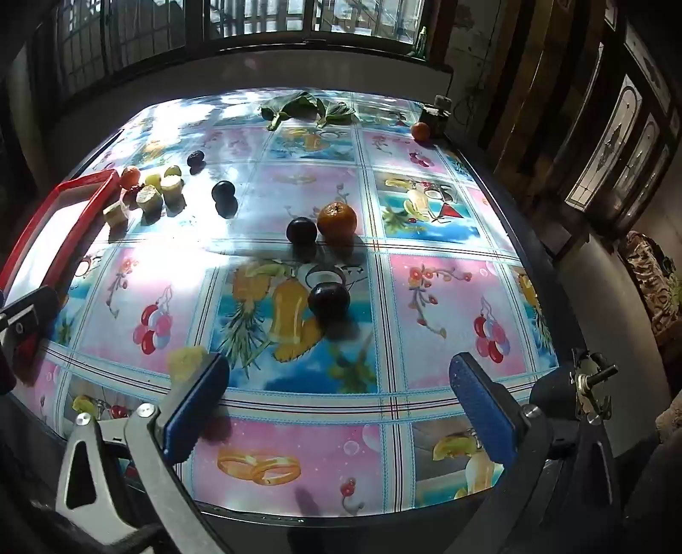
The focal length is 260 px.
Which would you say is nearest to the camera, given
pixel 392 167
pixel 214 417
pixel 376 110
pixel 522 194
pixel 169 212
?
pixel 214 417

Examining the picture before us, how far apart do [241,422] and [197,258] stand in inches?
6.05

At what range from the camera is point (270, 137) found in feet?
1.230

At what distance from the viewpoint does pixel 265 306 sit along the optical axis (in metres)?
0.202

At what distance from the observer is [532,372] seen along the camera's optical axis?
183 millimetres

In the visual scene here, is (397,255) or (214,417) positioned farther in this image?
(397,255)

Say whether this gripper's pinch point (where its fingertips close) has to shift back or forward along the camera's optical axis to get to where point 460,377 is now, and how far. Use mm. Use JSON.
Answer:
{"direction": "back", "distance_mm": 33}

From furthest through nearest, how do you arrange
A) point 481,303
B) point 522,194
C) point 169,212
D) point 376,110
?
1. point 522,194
2. point 376,110
3. point 169,212
4. point 481,303

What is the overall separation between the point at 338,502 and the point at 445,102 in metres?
0.580

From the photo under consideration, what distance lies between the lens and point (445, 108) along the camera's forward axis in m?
0.396

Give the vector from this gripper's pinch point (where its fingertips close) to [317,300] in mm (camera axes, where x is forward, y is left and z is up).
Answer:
(60, 16, 22)

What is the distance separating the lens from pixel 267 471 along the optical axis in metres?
0.129

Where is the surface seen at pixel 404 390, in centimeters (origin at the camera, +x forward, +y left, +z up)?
(17.2, -4.8, -7.8)

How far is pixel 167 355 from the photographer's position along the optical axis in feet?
0.545

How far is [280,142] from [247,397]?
363mm

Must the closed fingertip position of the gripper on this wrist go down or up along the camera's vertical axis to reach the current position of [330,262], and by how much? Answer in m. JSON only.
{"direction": "up", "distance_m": 0.053}

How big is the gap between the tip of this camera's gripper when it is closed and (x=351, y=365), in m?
0.057

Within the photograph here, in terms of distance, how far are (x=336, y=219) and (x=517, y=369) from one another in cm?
21.4

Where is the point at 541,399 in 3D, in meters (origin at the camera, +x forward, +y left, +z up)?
(0.154, -0.172, -0.100)

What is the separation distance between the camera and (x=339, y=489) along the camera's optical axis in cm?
12.6

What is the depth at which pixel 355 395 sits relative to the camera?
0.167 metres

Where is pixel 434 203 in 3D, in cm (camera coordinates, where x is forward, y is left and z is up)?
(30.6, -12.3, 9.9)

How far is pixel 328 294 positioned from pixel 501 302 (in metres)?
0.174

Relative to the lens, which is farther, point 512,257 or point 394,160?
point 394,160

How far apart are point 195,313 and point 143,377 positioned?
0.071 meters

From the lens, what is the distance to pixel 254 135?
378mm

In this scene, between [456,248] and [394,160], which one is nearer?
[456,248]
